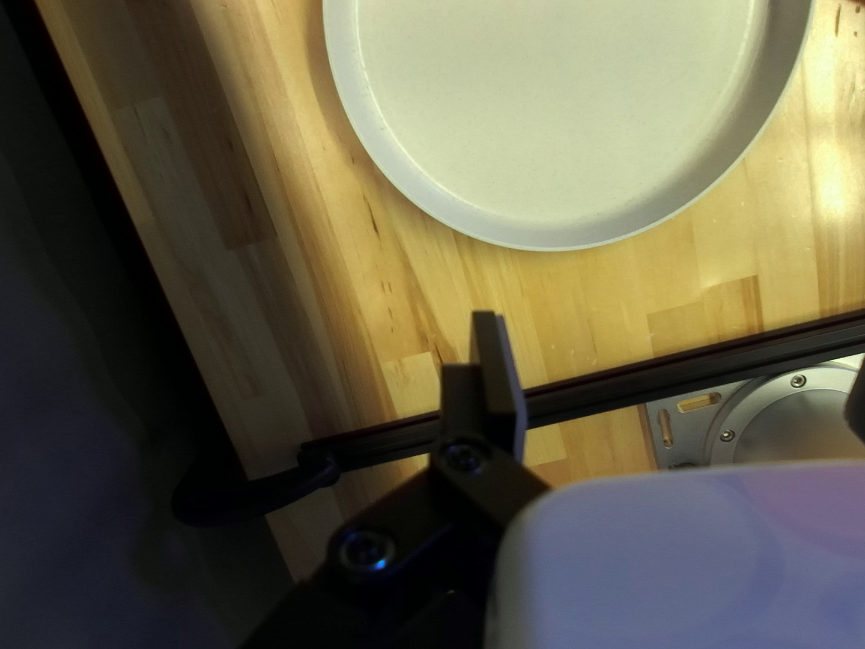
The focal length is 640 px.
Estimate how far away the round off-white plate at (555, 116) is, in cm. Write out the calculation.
Actual size: about 22.3 cm
Edges: (352, 125), (763, 125)
Size in pixels = 763 - 352 = 411 px
Depth = focal length * actual size / size in pixels = 640 * 22.3 / 411 = 34.7 cm
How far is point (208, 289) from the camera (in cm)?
40.9
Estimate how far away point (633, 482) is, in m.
0.078
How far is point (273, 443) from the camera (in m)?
0.449
